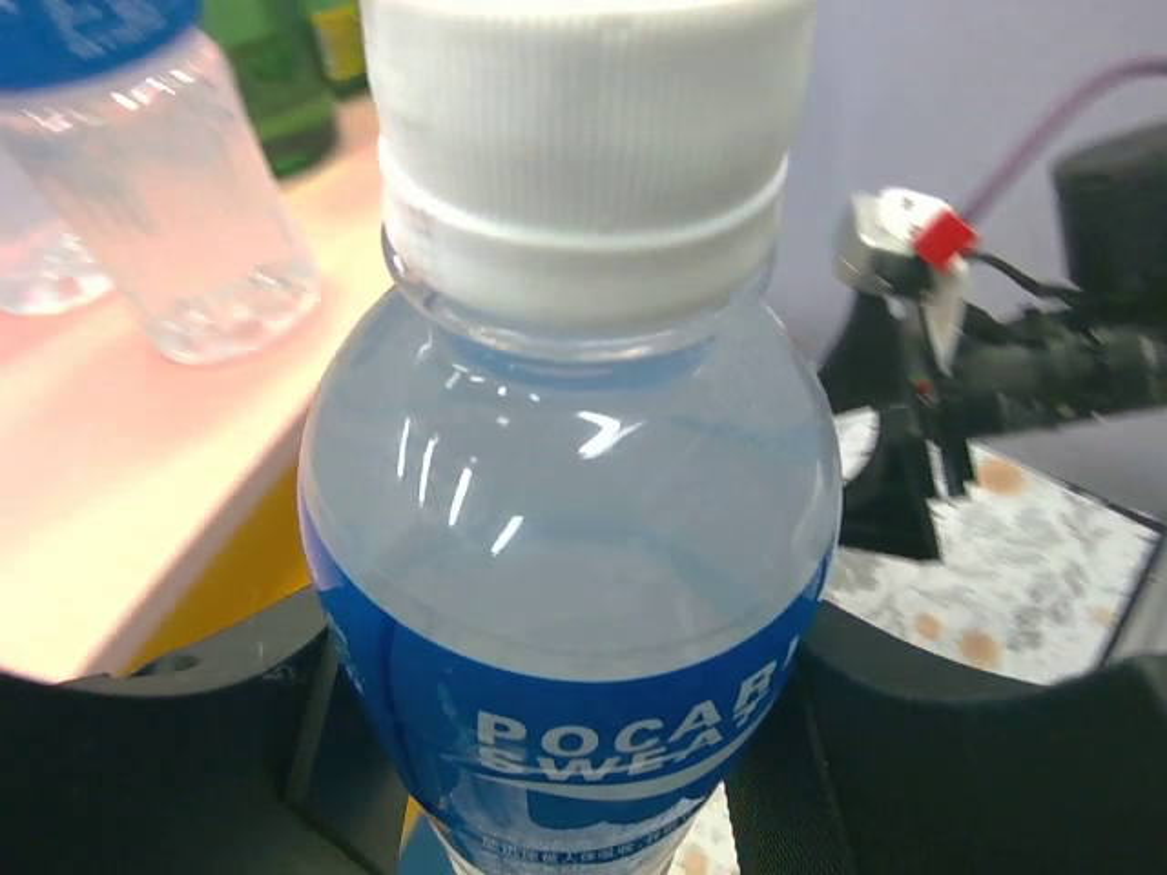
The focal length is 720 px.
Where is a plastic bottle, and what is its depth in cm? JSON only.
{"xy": [123, 123], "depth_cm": 18.3}
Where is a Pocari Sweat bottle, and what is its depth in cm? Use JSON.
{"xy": [569, 460], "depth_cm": 6.3}
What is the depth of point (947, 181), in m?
0.579
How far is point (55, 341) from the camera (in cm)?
26.2
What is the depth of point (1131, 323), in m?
0.307
